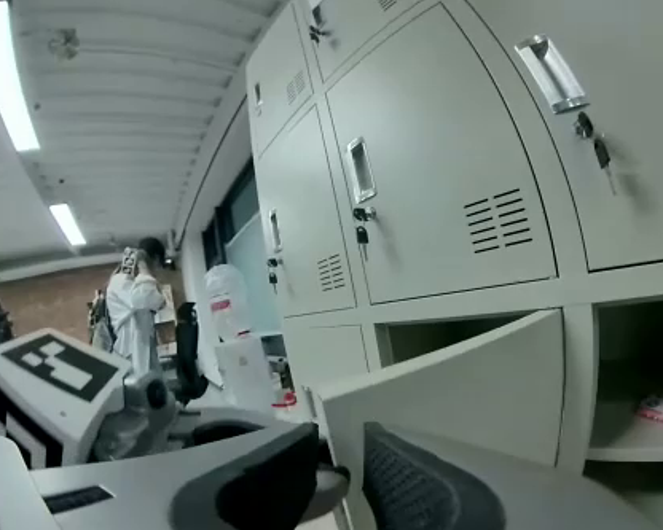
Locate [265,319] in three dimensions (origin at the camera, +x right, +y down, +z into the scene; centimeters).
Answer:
(-70.6, 56.3, 246.7)

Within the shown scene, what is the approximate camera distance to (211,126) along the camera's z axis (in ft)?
7.494

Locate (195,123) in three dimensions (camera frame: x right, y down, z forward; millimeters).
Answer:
(-1384, -1496, 2202)

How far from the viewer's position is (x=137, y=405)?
10.3cm

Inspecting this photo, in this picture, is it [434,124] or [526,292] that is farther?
[434,124]

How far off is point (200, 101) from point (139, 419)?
107.30 inches

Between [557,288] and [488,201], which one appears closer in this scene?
[557,288]

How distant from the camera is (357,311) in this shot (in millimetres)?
416

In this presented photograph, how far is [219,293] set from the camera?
62.40 inches

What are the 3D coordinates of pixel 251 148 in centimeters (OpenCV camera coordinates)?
(-81.8, -120.9, 237.2)

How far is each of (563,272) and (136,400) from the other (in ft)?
1.222

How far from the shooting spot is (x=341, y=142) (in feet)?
1.405

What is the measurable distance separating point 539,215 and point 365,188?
253 millimetres

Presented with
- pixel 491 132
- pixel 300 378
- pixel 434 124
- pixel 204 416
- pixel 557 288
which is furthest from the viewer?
pixel 300 378

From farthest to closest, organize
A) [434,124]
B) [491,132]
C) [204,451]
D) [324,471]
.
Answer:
1. [434,124]
2. [491,132]
3. [324,471]
4. [204,451]

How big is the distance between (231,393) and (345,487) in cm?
163.0

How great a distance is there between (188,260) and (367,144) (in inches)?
170.66

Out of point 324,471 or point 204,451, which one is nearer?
point 204,451

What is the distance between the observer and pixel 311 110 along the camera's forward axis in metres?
0.490

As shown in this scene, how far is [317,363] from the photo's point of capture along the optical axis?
51.3 cm

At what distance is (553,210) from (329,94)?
441 mm

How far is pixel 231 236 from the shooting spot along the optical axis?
322.7cm

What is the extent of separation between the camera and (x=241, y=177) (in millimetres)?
2787
